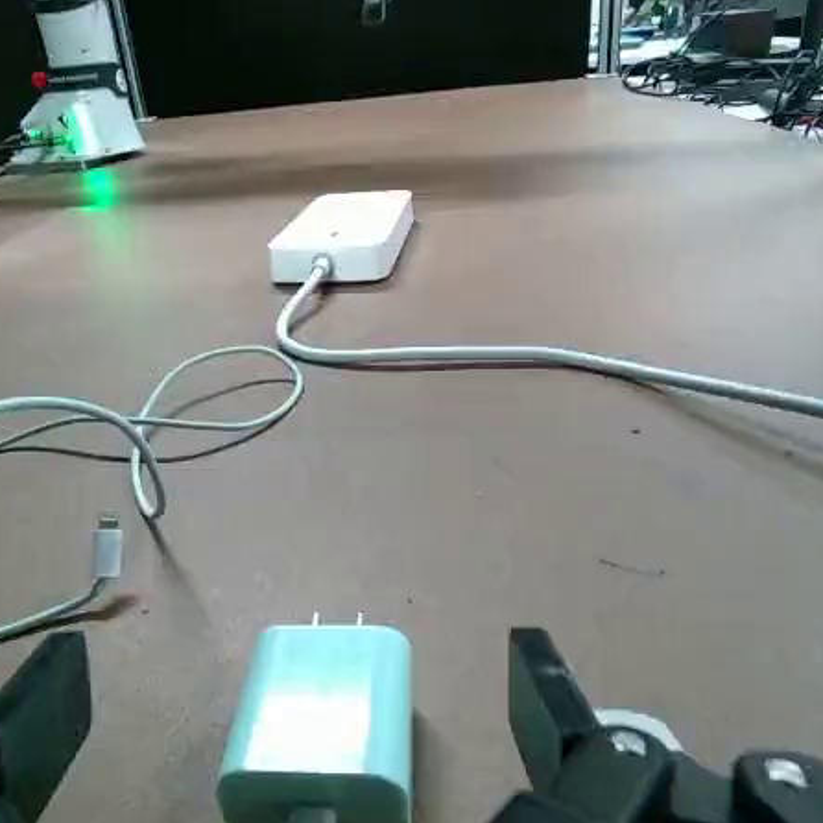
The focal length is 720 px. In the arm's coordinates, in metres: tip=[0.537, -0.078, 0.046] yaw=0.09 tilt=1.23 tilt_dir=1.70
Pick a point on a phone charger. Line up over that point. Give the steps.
Phone charger: at (318, 726)
Spot straight below the gripper: (316, 705)
Error right in the picture ≈ 0.001 m
Error up in the picture ≈ -0.005 m
Picture right, in the arm's axes = (cos(yaw), sin(yaw)) = (cos(0.09), sin(0.09)) = (0.996, 0.090)
Picture up, in the arm's axes = (-sin(yaw), cos(yaw)) = (-0.090, 0.996)
Move = error right × picture right + error up × picture up = 0.001 × (0.996, 0.090) + (-0.005) × (-0.090, 0.996) = (0.001, -0.005) m
New position = tip + move = (0.537, -0.078) + (0.001, -0.005) = (0.538, -0.083) m
Length of the move = √(0.001² + (-0.005)²) = 0.005 m
Lined up before moving (within 0.02 m)? 0.005 < 0.02, so yes
